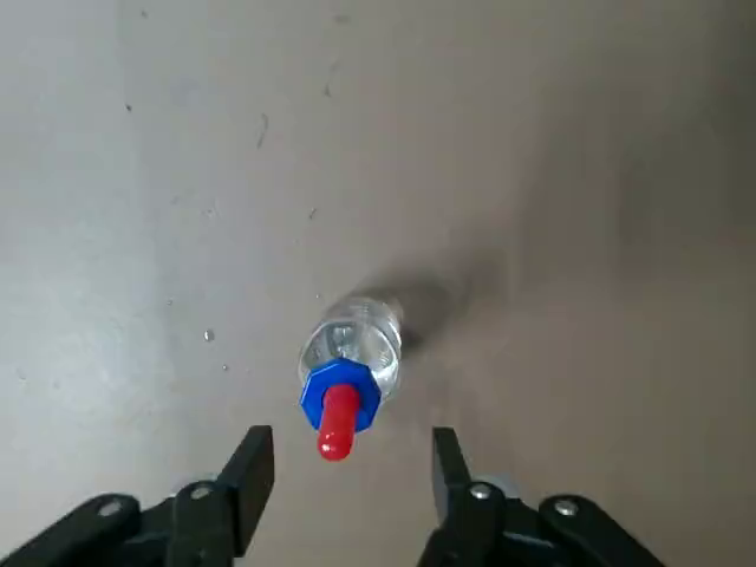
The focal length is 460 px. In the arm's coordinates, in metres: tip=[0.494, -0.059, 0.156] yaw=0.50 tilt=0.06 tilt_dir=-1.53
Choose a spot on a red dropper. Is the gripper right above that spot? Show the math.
Red dropper: pixel (343, 396)
Going straight down, the gripper lands at: (363, 387)
Gap right in the picture ≈ -0.009 m
Gap up in the picture ≈ -0.001 m
Picture right, in the arm's axes = (cos(yaw), sin(yaw)) = (cos(0.50), sin(0.50)) = (0.878, 0.479)
Picture up, in the arm's axes = (-sin(yaw), cos(yaw)) = (-0.479, 0.878)
Move = gap right × picture right + gap up × picture up = -0.009 × (0.878, 0.479) + (-0.001) × (-0.479, 0.878) = (-0.007, -0.005) m
Goal = tip + move = (0.494, -0.059) + (-0.007, -0.005) = (0.487, -0.064) m
Length of the move = √((-0.007)² + (-0.005)²) = 0.009 m
Lined up (within 0.02 m)? 0.009 < 0.02, so yes
